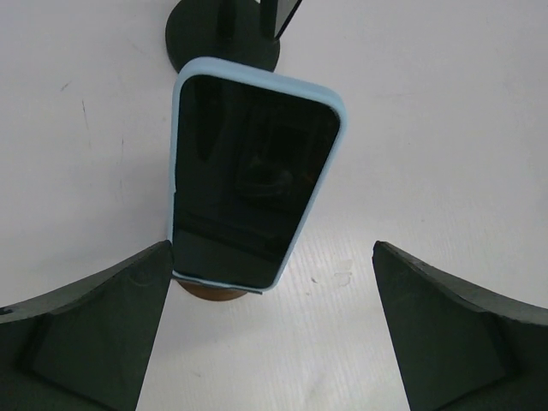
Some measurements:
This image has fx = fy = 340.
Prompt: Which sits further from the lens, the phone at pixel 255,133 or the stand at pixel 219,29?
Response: The stand

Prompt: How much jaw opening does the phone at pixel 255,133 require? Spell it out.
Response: Seventy-three millimetres

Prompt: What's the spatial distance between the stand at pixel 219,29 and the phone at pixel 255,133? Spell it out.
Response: Two hundred seventeen millimetres

